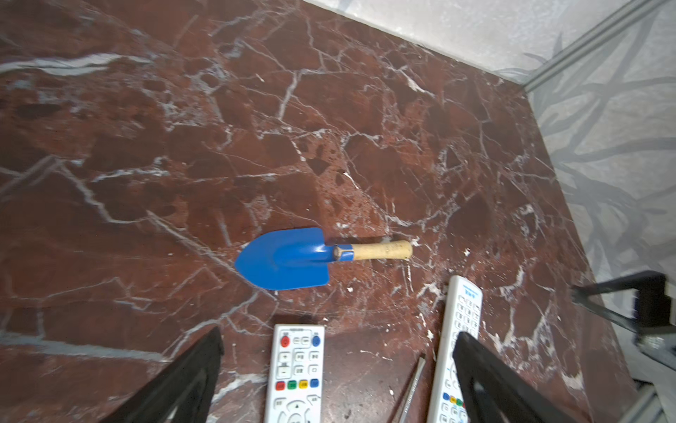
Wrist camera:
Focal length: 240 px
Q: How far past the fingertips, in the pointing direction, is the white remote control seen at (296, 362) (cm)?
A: I'd say 7.6 cm.
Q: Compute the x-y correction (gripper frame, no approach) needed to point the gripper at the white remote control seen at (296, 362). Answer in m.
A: Move the gripper 0.035 m left and 0.126 m down.
